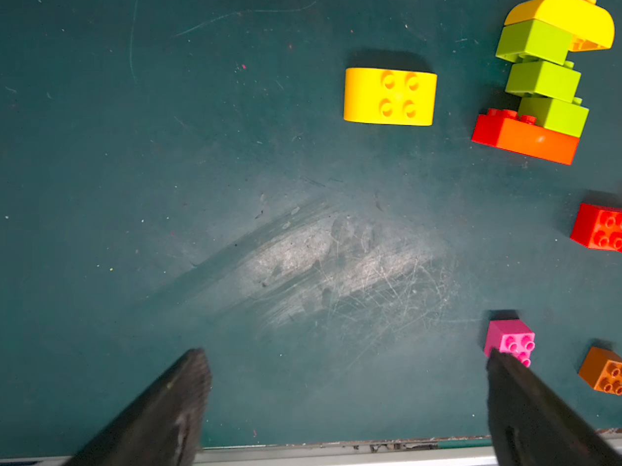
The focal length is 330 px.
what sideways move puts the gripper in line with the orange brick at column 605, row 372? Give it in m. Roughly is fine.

0.24 m to the right

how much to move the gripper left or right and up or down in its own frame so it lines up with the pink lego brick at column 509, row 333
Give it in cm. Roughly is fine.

14 cm to the right, then 15 cm down

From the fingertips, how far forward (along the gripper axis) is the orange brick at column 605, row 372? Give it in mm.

Around 146 mm

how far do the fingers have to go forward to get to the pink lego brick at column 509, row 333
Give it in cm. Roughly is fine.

Around 14 cm

